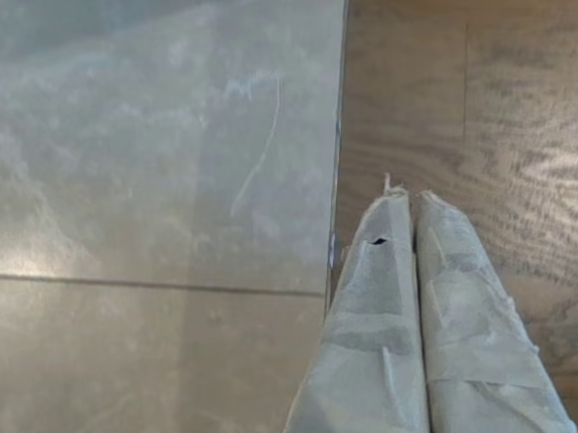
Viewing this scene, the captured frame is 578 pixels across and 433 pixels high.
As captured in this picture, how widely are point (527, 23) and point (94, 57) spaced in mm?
463

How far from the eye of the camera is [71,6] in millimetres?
728

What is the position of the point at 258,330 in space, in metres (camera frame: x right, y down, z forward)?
(-0.028, 0.115, 0.641)

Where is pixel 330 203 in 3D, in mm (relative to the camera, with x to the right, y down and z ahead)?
(45, -13, 656)

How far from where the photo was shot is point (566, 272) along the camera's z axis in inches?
24.26

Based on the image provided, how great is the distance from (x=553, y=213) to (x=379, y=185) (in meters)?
0.181

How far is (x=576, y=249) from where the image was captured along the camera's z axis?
61.9cm

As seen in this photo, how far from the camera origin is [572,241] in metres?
0.621

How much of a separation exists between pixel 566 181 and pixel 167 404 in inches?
18.13

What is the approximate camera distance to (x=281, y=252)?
25.70 inches

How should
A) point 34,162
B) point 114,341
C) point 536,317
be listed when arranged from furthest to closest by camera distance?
point 34,162 > point 114,341 > point 536,317

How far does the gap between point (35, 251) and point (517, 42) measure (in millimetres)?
548

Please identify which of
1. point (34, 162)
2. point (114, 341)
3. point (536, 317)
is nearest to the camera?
point (536, 317)

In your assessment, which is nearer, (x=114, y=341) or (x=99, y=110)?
(x=114, y=341)

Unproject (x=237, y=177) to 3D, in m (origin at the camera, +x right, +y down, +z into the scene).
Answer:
(-0.050, -0.039, 0.672)

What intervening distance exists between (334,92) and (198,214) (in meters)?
0.190

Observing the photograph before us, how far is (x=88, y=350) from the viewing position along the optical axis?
0.658 metres

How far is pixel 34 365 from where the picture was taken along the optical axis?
66.3 centimetres

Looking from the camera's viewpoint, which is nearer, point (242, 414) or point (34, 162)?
point (242, 414)

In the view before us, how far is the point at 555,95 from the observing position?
64.8 cm

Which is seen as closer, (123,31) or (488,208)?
(488,208)

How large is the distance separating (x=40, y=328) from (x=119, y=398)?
109 millimetres

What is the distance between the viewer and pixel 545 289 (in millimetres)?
616
